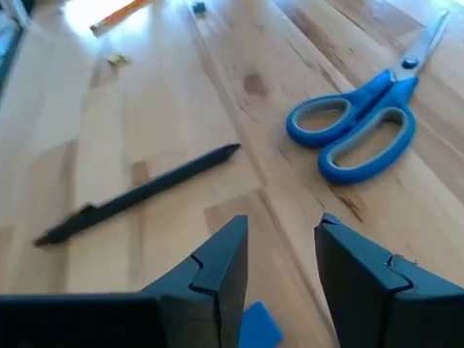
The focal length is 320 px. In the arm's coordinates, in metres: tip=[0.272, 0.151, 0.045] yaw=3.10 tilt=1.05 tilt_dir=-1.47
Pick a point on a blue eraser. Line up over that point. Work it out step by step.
Blue eraser: at (258, 324)
Where the gripper would land: (305, 285)
Offset right in the image ≈ -0.023 m
Offset up in the image ≈ -0.017 m
Image right, in the arm's axes = (cos(yaw), sin(yaw)) = (cos(3.10), sin(3.10)) = (-0.999, 0.042)
Image up, in the arm's axes = (-sin(yaw), cos(yaw)) = (-0.042, -0.999)
Move = offset right · image right + offset up · image up = -0.023 · (-0.999, 0.042) + (-0.017) · (-0.042, -0.999) = (0.024, 0.016) m
New position = tip + move = (0.272, 0.151) + (0.024, 0.016) = (0.296, 0.167) m
Length of the move = √(0.024² + 0.016²) = 0.029 m
Lined up to begin with (within 0.02 m)? 0.029 ≥ 0.02, so no
